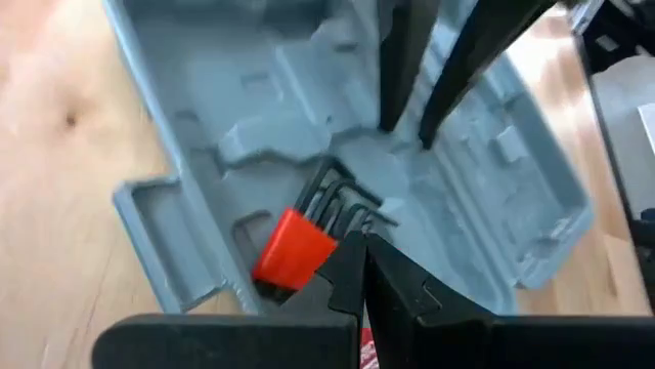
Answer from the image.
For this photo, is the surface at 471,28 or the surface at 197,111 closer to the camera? the surface at 471,28
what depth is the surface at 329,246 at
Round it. about 13 centimeters
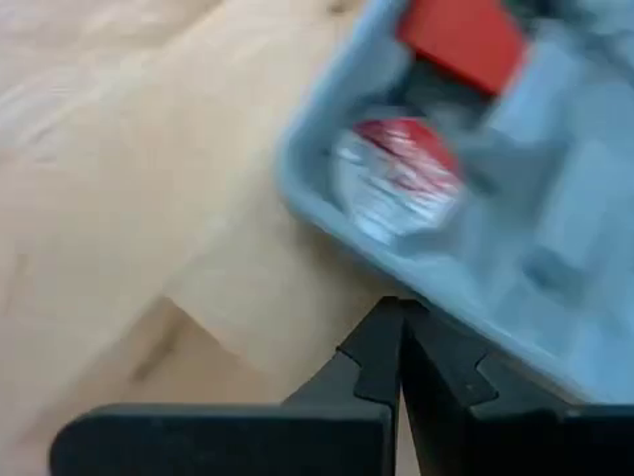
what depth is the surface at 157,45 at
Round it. about 11 centimeters
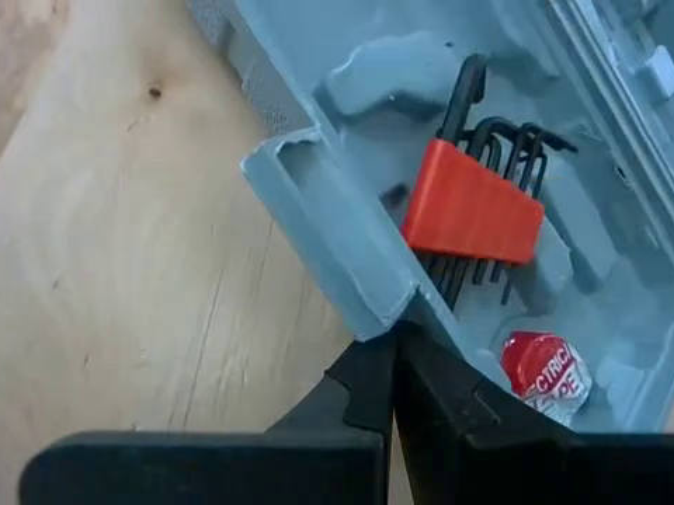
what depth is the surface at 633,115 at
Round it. about 15 centimeters
